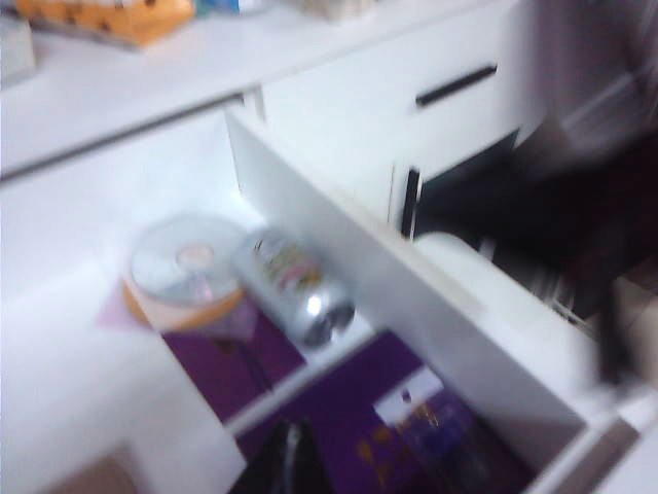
<question>A horizontal scan of the image sees the black handle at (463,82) before the CD. At which edge, left or right, does the scan finish?</question>
<answer>left</answer>
<question>Shove the CD away from the black handle: does it go right or left in this picture?</question>
<answer>left</answer>
<question>Turn the image a quarter turn counterclockwise. Which of the CD or the black handle would then be further right?</question>
<answer>the CD</answer>
